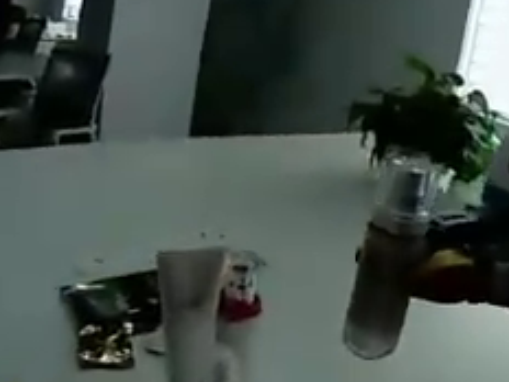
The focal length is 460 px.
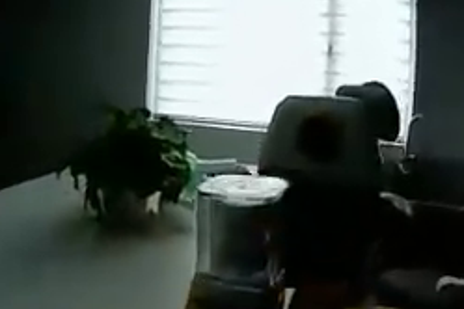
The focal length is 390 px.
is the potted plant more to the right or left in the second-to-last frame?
right

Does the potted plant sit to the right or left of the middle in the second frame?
left

